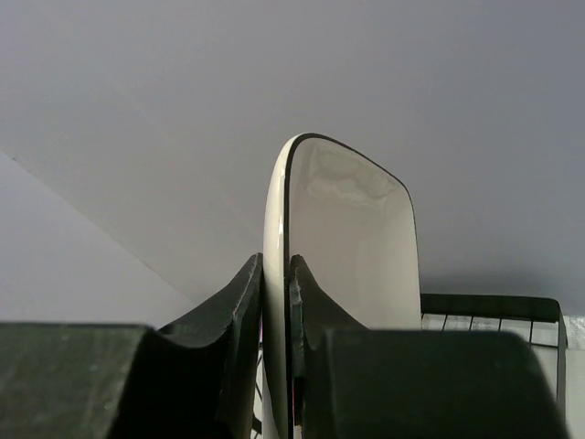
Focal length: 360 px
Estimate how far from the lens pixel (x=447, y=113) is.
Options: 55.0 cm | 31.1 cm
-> 31.1 cm
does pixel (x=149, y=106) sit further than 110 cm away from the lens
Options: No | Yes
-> No
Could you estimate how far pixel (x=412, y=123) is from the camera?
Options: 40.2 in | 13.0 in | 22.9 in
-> 13.0 in
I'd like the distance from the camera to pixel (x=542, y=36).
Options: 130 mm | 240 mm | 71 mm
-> 240 mm
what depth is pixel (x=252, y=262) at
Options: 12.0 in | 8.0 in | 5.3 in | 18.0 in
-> 5.3 in
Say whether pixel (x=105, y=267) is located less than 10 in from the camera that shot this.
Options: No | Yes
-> No
